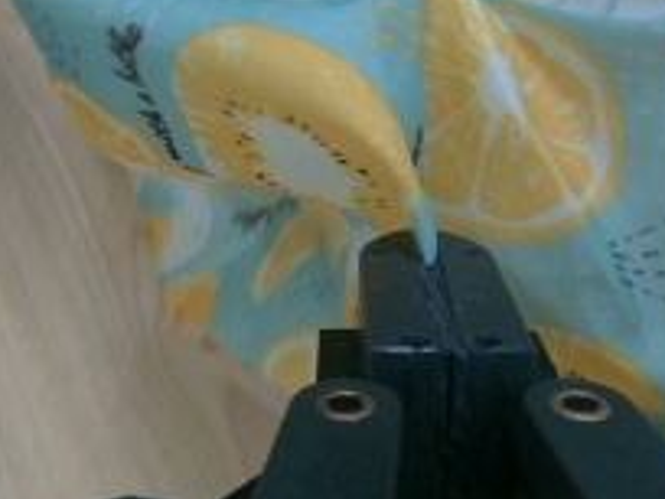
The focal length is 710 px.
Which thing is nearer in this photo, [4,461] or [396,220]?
[396,220]

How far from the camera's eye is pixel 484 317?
0.278ft

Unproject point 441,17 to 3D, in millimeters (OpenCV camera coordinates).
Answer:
(17, -37, 111)

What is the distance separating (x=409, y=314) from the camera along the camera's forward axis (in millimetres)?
87

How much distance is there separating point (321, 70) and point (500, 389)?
5.6cm

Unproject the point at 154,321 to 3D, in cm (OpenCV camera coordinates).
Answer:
(-5.5, 2.2, 22.1)

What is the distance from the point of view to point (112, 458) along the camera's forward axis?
195mm

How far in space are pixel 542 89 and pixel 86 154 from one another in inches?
7.23

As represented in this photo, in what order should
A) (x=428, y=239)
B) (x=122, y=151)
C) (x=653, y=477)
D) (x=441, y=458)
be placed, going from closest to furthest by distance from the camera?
(x=653, y=477) → (x=441, y=458) → (x=428, y=239) → (x=122, y=151)

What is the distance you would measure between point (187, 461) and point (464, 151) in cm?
12.1

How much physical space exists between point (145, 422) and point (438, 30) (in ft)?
0.461

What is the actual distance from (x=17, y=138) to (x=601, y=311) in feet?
0.742

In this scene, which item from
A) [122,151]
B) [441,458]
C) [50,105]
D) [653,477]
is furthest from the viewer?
[50,105]

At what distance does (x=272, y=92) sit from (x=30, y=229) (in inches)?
6.46

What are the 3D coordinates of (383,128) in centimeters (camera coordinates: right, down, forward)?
(0.8, -1.8, 10.8)

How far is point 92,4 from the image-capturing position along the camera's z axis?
0.436 feet

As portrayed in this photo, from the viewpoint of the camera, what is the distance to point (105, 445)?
19.7 cm

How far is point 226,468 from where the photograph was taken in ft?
0.632

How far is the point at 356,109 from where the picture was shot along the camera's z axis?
0.107 metres

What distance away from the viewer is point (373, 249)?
0.109m

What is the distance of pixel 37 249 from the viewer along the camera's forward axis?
0.784 feet

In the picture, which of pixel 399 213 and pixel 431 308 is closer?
pixel 431 308

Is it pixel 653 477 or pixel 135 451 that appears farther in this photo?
pixel 135 451
